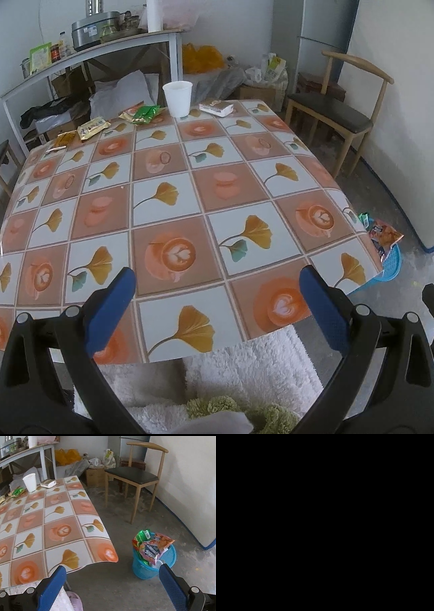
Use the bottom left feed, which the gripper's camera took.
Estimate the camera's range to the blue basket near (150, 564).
20.9 in
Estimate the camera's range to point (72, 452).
61.4 in
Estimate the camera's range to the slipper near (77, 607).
18.5 in
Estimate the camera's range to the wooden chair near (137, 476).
33.8 in
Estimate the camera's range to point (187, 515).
39.1 in
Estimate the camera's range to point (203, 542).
32.6 in
